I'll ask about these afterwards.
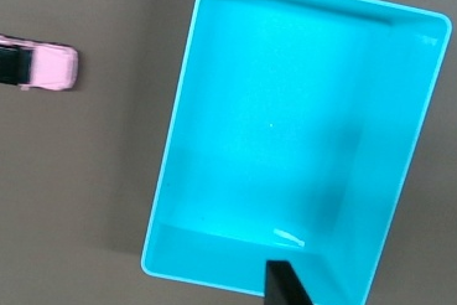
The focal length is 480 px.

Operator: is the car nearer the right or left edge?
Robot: left
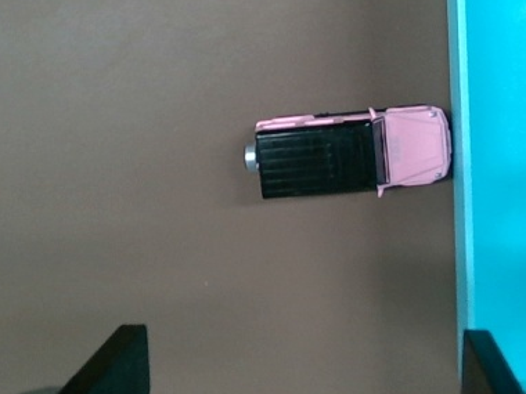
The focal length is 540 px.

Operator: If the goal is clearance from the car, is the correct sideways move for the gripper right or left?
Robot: left
